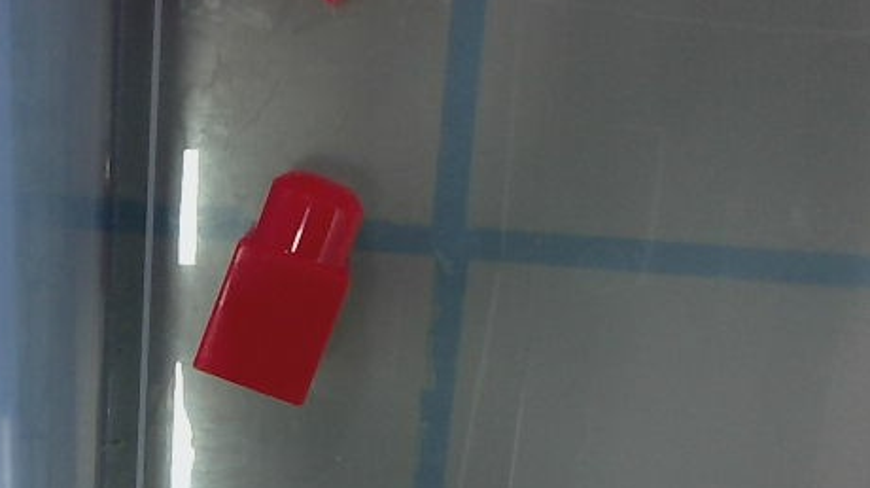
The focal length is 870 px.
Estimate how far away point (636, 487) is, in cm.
26.8
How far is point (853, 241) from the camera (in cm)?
25.4
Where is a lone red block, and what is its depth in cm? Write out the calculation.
Pixel: (278, 292)
Opposite edges: (247, 387), (327, 179)
Size in pixels = sqrt((327 - 247)^2 + (387 - 179)^2) = 223 px
Actual size ≈ 5.9 cm
Distance from the camera = focal length * actual size / size in pixels = 870 * 5.9 / 223 = 23.0 cm
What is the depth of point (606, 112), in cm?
25.1
